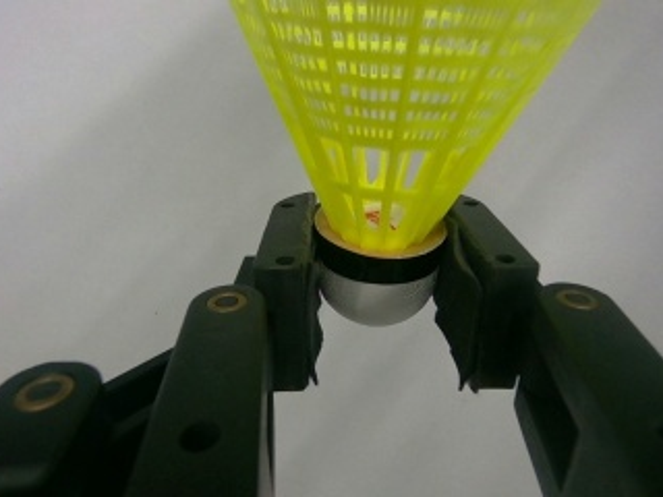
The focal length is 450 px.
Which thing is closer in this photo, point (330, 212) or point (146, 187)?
point (330, 212)

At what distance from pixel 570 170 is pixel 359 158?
139 mm

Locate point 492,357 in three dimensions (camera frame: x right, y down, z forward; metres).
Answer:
(0.031, 0.021, 0.084)

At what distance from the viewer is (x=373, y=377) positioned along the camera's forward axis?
16.3cm

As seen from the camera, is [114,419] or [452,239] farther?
[452,239]

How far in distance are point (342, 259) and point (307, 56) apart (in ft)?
0.137

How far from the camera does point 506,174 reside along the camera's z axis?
0.176 metres

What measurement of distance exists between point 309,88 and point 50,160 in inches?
5.15

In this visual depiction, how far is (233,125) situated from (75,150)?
55 mm

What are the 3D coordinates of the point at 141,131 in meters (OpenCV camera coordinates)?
(-0.068, -0.042, 0.163)

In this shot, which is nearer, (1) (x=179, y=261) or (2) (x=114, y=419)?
(2) (x=114, y=419)

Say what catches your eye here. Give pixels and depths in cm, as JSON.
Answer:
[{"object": "shuttlecock", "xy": [402, 94], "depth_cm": 6.4}]

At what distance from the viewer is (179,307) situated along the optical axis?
0.158 m

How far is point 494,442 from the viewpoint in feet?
0.541

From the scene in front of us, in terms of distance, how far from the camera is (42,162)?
158 millimetres

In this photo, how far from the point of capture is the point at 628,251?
0.585ft

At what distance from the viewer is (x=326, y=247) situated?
0.095 meters

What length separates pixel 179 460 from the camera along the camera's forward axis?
4.9 centimetres
